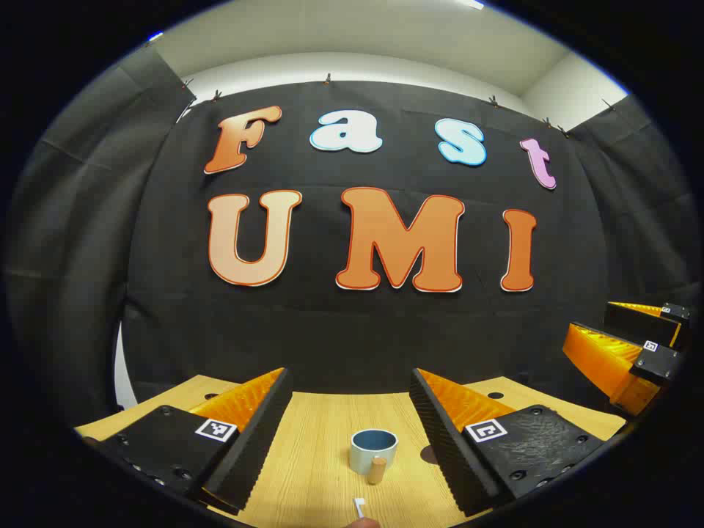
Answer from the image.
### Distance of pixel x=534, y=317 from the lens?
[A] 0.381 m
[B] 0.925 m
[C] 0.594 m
[C] 0.594 m

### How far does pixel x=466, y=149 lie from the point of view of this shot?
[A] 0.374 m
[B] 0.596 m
[B] 0.596 m

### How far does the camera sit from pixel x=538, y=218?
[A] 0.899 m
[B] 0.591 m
[B] 0.591 m

